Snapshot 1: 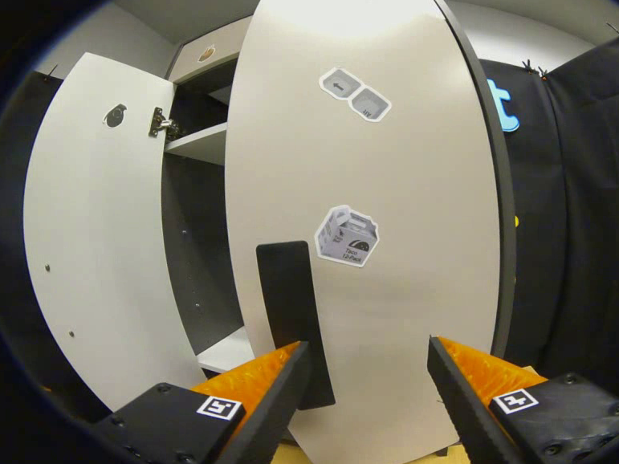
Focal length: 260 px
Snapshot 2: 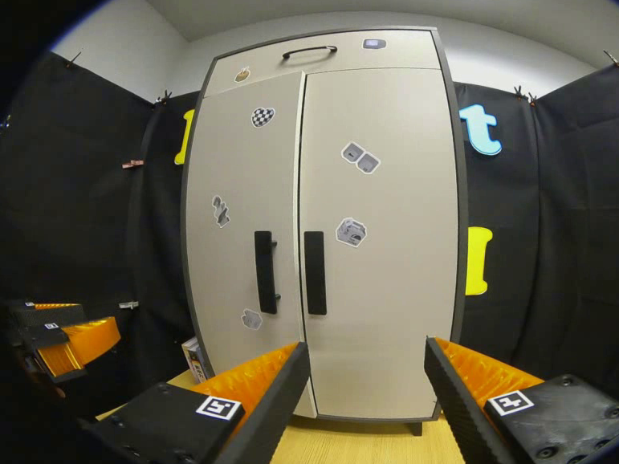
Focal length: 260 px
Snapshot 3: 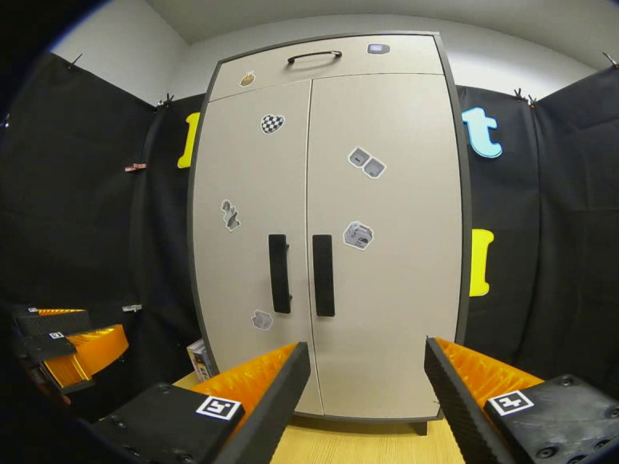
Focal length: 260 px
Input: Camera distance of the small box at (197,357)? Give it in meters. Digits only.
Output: 0.60
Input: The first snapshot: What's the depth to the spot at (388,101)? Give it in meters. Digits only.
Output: 0.22
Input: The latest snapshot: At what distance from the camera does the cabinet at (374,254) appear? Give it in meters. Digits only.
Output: 0.38
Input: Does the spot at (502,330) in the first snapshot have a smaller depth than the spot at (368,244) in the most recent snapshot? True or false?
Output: True.
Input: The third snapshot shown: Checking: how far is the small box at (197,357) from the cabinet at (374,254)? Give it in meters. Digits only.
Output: 0.60
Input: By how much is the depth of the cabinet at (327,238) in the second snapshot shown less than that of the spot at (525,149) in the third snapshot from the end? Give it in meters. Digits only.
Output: 0.32
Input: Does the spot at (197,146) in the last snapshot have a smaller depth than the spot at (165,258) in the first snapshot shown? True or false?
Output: False.
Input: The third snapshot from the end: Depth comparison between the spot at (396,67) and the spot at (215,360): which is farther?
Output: spot at (215,360)
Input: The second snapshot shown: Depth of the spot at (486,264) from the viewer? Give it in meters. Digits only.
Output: 0.91
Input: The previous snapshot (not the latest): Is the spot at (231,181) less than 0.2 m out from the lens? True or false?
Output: False.
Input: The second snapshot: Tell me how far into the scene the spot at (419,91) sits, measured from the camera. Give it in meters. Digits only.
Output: 0.36
